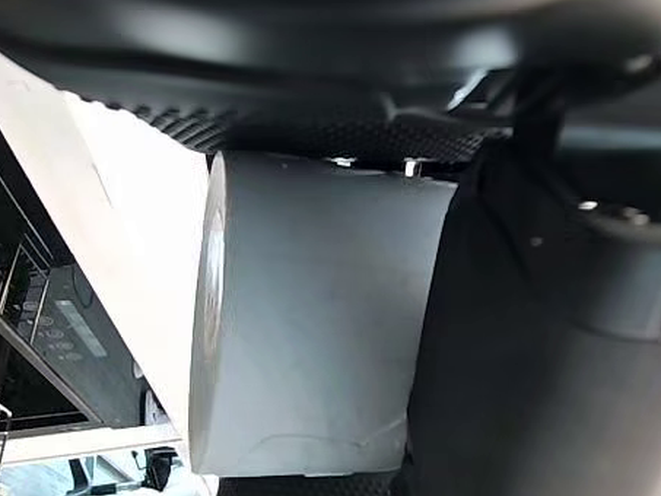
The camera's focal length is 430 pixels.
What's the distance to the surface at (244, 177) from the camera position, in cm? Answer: 7.2 centimeters
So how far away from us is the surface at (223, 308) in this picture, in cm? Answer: 6.8 centimeters
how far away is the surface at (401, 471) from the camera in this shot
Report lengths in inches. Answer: 2.8 inches
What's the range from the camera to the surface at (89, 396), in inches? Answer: 21.7 inches
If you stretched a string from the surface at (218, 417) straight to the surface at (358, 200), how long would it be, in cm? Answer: 4.3 centimeters
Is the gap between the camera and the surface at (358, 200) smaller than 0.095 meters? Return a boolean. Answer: true
